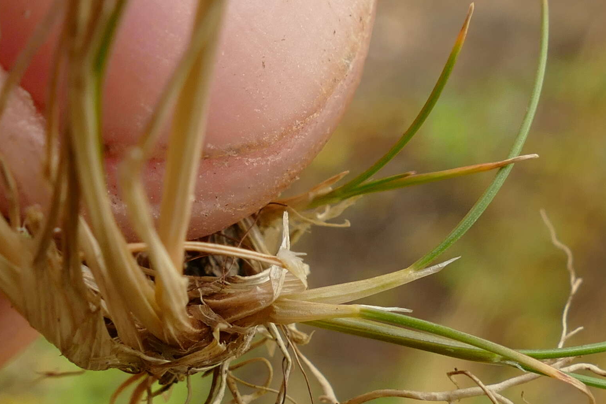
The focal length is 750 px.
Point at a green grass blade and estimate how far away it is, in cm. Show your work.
Position in the image: (477, 343)
Opposite edges: (362, 306), (593, 397)
Span in the image = sqrt((593 - 362)**2 + (397 - 306)**2) = 248 px
Physical span ~ 1.2 cm
Depth = focal length * physical span / span in the image = 750 * 1.2 / 248 = 3.6 cm
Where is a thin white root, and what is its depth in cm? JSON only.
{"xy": [571, 281], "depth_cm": 4.5}
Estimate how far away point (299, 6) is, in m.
0.038
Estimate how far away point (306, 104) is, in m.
0.040
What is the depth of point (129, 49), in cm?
3.5
